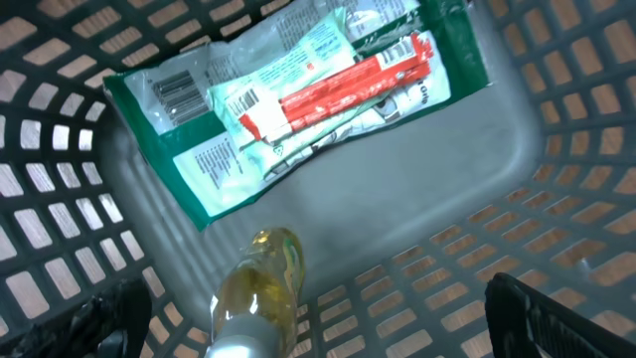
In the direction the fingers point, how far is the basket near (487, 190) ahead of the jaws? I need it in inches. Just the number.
7.1

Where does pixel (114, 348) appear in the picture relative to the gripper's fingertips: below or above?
below

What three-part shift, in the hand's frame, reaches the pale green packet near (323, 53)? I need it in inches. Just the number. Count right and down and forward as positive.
[+0.2, -2.0, +7.5]

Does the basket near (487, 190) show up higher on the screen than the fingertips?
yes

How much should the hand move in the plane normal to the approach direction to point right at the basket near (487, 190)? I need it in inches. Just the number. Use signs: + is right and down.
[+5.9, +2.4]

